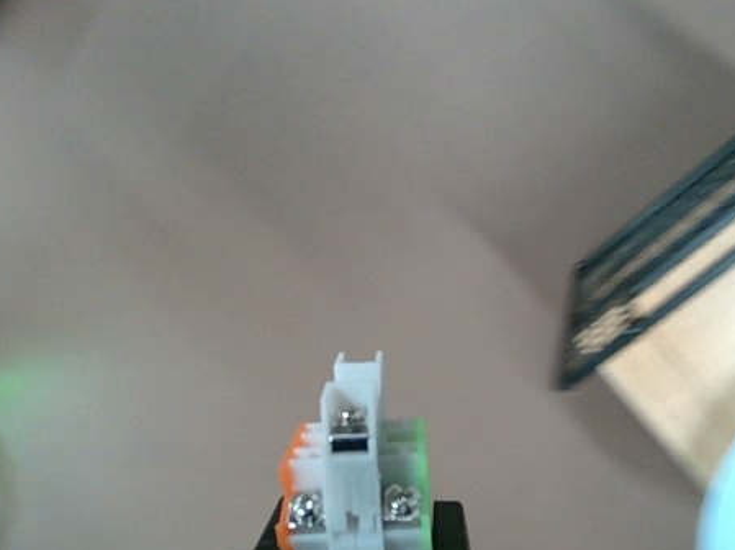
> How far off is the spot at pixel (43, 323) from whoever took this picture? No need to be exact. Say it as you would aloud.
five hundred eighty-four millimetres
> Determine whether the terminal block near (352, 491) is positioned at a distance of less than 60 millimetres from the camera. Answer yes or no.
no
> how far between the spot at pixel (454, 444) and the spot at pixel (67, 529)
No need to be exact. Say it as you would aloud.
four hundred one millimetres
